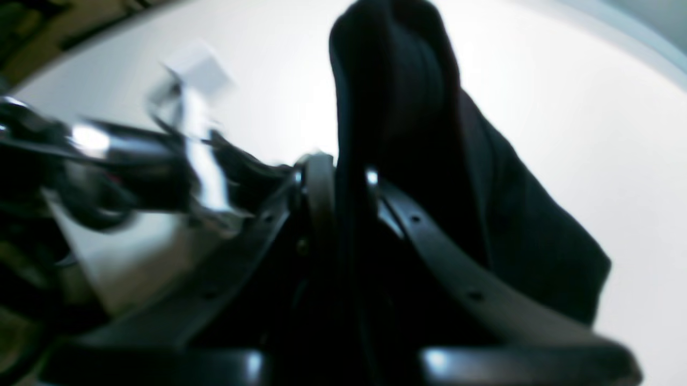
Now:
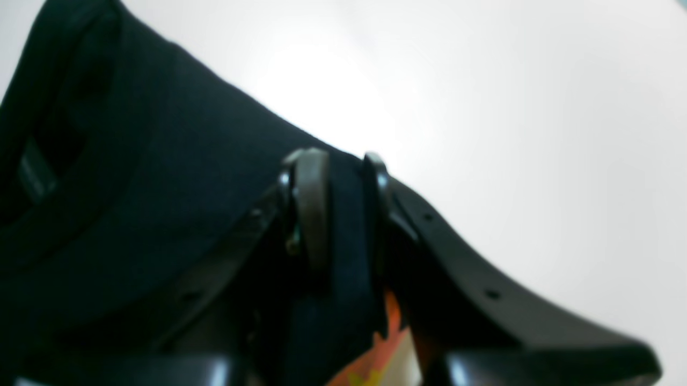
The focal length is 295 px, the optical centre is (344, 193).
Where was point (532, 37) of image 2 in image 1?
[596, 141]
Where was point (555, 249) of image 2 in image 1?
[633, 301]
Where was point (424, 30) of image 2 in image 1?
[514, 134]
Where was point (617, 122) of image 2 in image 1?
[672, 208]
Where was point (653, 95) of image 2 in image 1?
out of view
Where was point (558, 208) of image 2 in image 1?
[632, 271]
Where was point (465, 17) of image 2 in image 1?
[543, 125]
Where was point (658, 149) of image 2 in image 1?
out of view
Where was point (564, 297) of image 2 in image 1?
[644, 338]
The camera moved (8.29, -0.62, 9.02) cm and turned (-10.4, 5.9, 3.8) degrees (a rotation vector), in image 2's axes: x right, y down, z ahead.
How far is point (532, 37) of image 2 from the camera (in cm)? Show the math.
In image 1: (596, 141)
Lens distortion: small
With the camera's turn undone = (596, 141) rotated by (10.4, -5.9, -3.8) degrees = (553, 74)
Shift in y = 74 - 37 = 37 px
Pixels from centre = 74 - 193 = -119 px
Depth = (focal length · move down - pixels from centre · move ahead) / shift = (295 · (-0.62) - (-119) · 9.02) / 37 = (-182.9 - (-1073.38)) / 37 = 890.48 / 37 = 24.1 cm
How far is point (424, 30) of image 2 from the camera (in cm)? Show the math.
In image 1: (514, 134)
Lens distortion: small
With the camera's turn undone = (514, 134) rotated by (10.4, -5.9, -3.8) degrees = (478, 70)
Shift in x = 478 - 424 = 54 px
Pixels from centre = 478 - 344 = 134 px
Depth = (focal length · move right - pixels from centre · move ahead) / shift = (295 · 8.29 - 134 · 9.02) / 54 = (2445.55 - 1208.68) / 54 = 1236.87 / 54 = 22.9 cm
